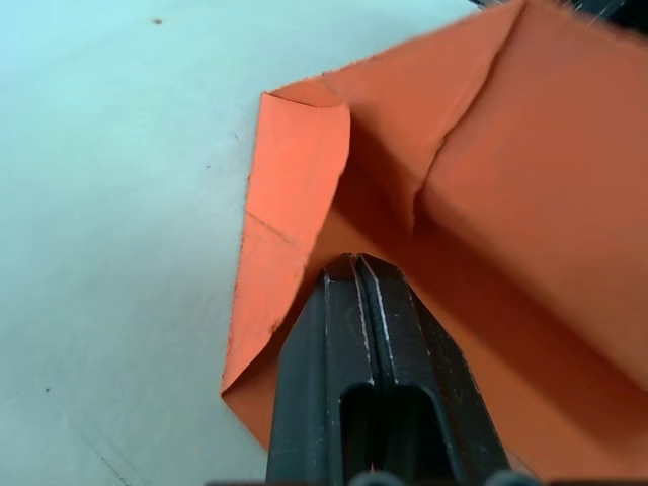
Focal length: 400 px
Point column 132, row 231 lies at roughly 0.106 meters from the camera.
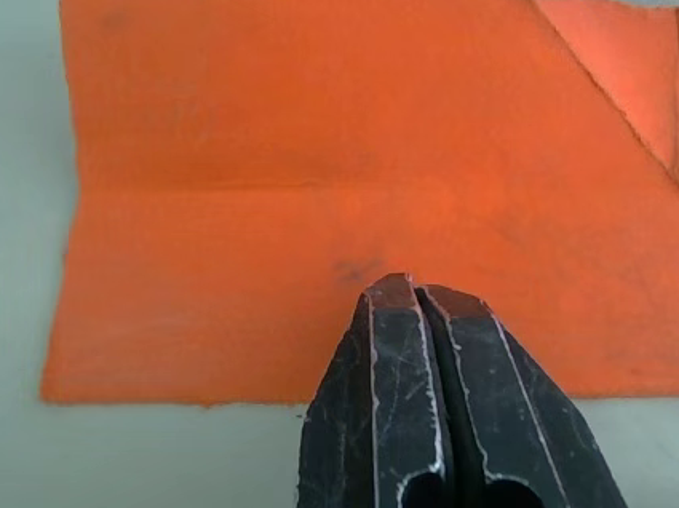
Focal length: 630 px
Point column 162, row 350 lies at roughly 0.106 meters from the camera.
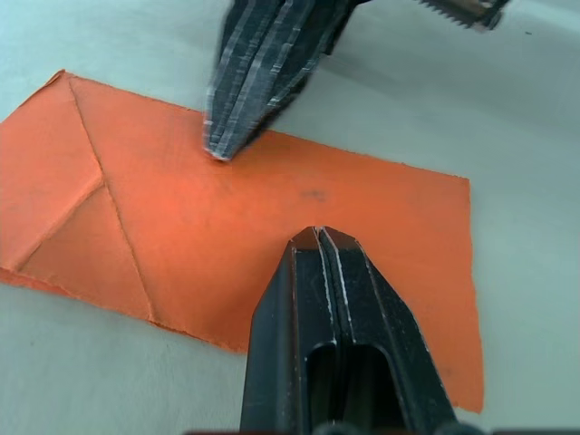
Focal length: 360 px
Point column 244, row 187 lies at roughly 0.112 meters from the camera.
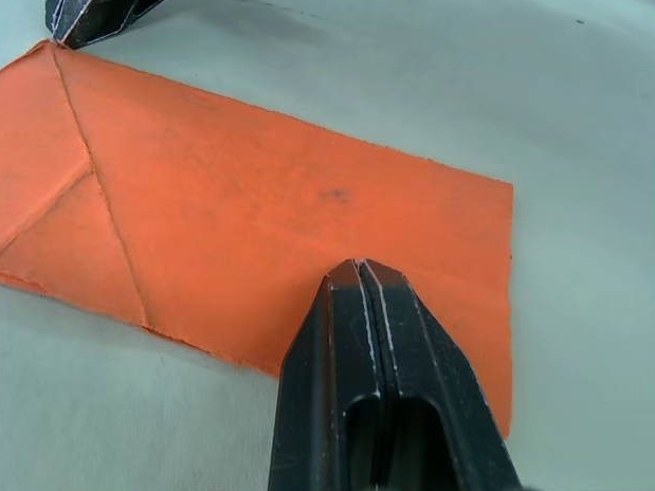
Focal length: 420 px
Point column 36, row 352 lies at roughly 0.089 meters from the camera.
